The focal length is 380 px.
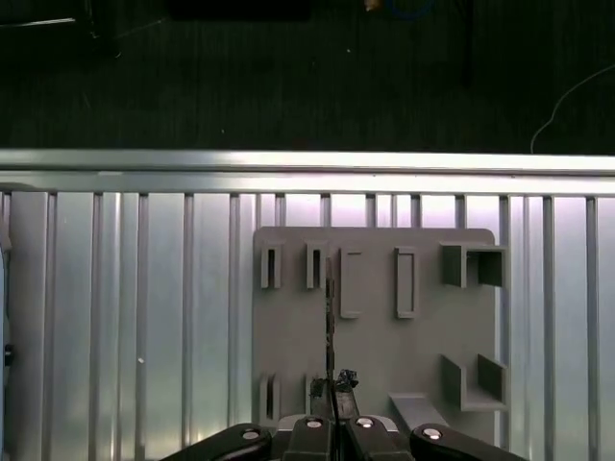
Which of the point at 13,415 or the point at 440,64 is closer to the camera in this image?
the point at 13,415

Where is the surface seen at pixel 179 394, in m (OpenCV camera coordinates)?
(-0.109, 0.137, 0.326)

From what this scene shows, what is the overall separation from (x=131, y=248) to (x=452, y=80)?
1138 mm

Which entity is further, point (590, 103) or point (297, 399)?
point (590, 103)

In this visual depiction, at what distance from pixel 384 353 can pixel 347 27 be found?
1.122m

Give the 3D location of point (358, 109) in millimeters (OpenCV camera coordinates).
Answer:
(160, -383, 1150)

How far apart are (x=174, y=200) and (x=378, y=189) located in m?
0.178

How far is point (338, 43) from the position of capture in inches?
45.65

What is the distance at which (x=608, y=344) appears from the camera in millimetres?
335

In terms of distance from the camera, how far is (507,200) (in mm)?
338

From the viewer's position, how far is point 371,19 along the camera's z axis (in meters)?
1.168

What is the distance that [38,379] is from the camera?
323 mm

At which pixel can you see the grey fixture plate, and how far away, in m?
(423, 336), 0.325 m

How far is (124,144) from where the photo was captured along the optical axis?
1.142 metres

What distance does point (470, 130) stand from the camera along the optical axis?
3.815ft

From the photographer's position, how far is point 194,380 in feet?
1.070

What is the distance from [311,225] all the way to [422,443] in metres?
0.238
